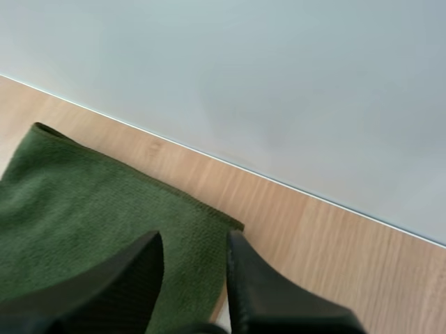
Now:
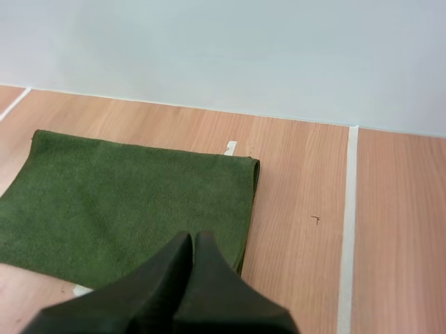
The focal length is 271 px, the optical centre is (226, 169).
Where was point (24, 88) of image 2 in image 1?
out of view
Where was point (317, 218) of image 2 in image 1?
out of view
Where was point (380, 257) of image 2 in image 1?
out of view
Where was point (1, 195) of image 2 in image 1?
out of view
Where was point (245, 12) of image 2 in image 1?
out of view
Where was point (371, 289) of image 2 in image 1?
out of view
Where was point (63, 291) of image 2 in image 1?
out of view
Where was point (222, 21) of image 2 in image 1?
out of view
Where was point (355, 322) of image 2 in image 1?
out of view
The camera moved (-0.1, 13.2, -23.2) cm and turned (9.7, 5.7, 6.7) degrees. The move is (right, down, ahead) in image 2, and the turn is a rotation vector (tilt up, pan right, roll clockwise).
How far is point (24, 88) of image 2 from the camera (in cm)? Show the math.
Match in image 1: out of view, so can't triangulate
Depth by eye ~ 51.6 cm
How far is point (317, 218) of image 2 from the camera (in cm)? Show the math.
Match in image 1: out of view, so can't triangulate
Depth by eye ~ 32.7 cm
